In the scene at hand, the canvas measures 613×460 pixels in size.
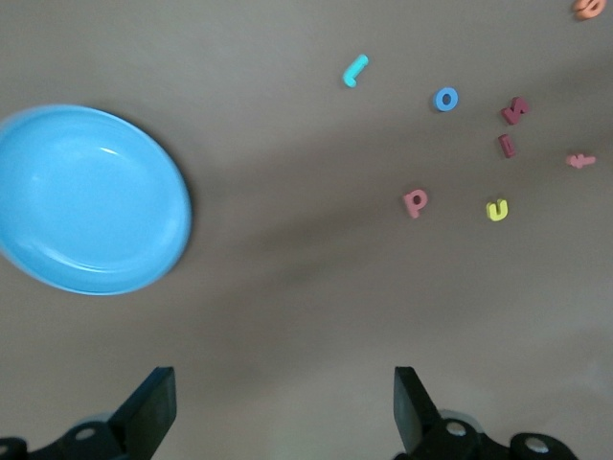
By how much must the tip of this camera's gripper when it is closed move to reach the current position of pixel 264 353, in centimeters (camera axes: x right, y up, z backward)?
(-4.8, -9.3, -32.0)

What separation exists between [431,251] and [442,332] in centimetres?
12.5

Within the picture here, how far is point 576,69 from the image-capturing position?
1.378 feet

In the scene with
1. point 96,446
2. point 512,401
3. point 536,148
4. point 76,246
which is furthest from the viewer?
point 512,401

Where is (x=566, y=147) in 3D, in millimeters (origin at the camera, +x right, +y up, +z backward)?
(314, 106, -450)

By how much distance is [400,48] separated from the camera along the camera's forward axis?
0.39 meters

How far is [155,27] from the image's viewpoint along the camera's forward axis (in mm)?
354

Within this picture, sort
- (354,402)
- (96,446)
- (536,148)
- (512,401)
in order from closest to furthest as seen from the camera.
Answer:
(96,446)
(536,148)
(354,402)
(512,401)

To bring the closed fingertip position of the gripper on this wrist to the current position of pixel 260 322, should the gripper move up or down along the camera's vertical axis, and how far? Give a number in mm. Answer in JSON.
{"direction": "down", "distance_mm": 49}

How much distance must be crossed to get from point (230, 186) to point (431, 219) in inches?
9.66

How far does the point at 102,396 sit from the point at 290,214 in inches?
13.37

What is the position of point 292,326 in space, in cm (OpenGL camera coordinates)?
(-2.2, -11.8, -47.8)

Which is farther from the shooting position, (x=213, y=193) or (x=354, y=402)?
(x=354, y=402)

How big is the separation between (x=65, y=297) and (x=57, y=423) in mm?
184

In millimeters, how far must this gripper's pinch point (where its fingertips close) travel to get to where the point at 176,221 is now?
280

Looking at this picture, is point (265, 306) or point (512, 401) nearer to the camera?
point (265, 306)

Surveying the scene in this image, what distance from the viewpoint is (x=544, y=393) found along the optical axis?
1.899 ft

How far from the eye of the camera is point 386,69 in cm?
39.5

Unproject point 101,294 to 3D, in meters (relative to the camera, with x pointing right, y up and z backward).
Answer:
(-0.232, -0.067, -0.411)

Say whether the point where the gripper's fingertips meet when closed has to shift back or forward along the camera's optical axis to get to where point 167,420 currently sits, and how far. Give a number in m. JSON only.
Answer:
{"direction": "back", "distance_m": 0.022}

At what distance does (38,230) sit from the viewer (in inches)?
15.39

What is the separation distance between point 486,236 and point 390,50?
0.842 feet

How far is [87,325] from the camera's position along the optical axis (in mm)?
441

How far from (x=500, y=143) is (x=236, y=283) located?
357mm

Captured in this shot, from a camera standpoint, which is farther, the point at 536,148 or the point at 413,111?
the point at 536,148

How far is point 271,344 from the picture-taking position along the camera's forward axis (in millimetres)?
482

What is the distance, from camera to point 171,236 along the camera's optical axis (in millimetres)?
404
